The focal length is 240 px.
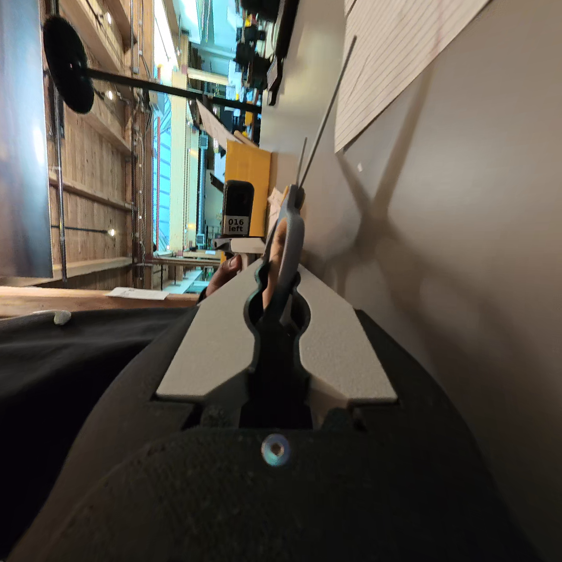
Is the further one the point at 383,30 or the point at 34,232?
the point at 34,232

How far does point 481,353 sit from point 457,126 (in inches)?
3.74

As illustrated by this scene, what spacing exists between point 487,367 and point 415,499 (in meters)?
0.068

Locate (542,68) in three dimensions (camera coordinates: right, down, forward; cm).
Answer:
(8.3, -6.7, 7.8)

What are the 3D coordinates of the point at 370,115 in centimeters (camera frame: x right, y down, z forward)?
(6.3, -11.6, 17.2)

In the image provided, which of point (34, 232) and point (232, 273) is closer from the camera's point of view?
point (232, 273)

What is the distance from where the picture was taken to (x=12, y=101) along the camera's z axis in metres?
1.702

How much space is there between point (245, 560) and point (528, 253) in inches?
4.25

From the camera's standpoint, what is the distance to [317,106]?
11.03 inches

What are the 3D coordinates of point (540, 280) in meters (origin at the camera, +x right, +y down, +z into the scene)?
(0.080, 0.000, 0.076)

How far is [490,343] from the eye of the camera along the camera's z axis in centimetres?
8.8

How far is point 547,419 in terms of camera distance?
72 millimetres

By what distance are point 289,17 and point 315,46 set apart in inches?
8.02

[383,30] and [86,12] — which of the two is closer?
[383,30]

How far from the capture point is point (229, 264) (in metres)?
0.320

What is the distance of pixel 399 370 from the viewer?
0.233ft

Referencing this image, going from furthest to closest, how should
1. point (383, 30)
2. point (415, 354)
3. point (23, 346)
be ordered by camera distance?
1. point (23, 346)
2. point (383, 30)
3. point (415, 354)

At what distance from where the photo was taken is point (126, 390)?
0.211ft

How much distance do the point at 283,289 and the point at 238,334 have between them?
0.142 ft

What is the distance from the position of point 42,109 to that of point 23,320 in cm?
245.4

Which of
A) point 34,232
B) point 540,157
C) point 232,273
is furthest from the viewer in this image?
point 34,232

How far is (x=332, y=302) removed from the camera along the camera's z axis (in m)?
0.098

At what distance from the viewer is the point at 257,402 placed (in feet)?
0.692
